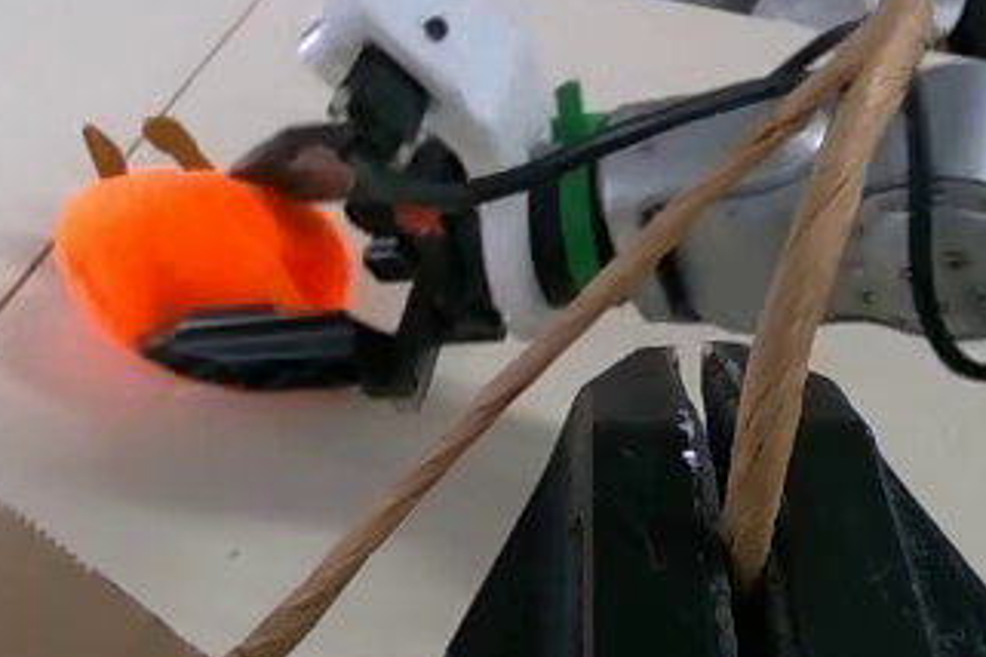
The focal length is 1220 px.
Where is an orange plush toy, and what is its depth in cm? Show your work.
Location: (182, 250)
Opposite edges: (57, 250), (295, 202)
Size in pixels = √((295 - 57)² + (250 - 202)²) = 243 px
Actual size ≈ 7.1 cm
Distance from the camera = focal length × actual size / size in pixels = 1220 × 7.1 / 243 = 35.6 cm
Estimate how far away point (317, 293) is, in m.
0.379
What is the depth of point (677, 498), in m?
0.070
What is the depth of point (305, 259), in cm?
37.8
